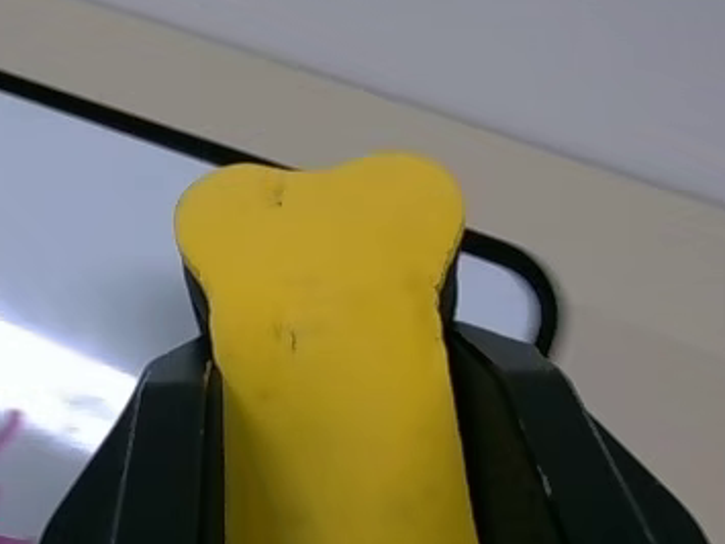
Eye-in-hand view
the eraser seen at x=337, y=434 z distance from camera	9 cm
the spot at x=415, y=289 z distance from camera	10 cm
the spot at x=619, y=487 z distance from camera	7 cm
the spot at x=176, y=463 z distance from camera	7 cm
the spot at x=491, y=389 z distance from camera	9 cm
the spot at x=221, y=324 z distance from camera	9 cm
